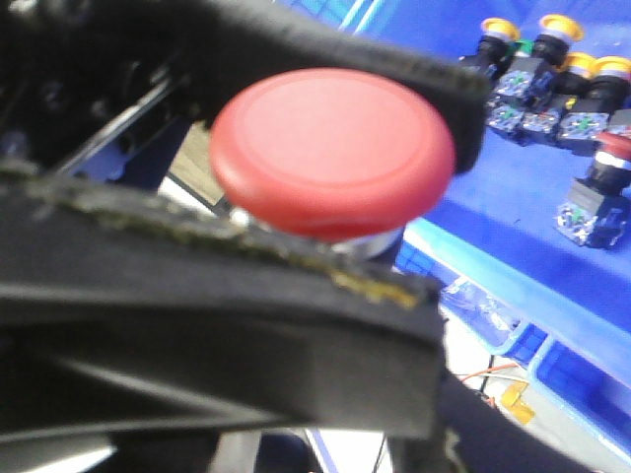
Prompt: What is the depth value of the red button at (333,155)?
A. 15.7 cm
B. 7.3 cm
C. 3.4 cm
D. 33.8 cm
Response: B

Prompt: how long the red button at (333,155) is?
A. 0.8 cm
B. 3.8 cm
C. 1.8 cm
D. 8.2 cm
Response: B

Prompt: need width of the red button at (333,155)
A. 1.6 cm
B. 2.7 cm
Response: B

